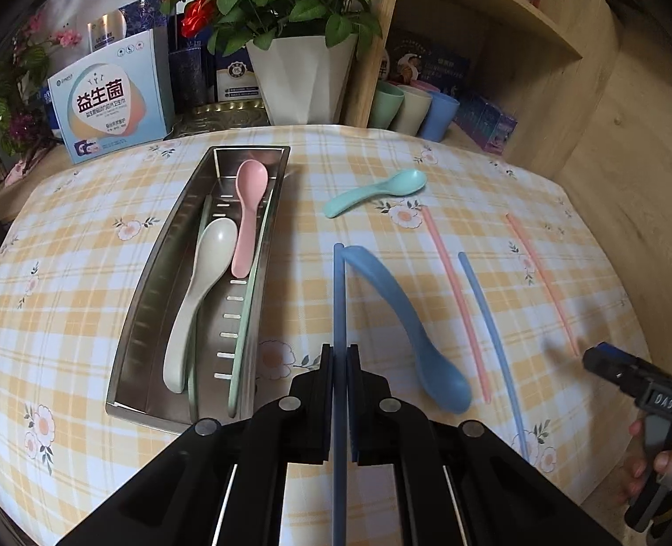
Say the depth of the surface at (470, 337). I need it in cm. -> 21.3 cm
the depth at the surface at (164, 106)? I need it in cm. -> 36.3 cm
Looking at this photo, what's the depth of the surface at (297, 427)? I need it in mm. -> 72 mm
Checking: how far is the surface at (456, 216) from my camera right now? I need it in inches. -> 12.3 in
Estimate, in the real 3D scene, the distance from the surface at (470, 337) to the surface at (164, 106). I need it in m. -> 0.594 m
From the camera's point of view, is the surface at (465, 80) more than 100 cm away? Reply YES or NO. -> NO
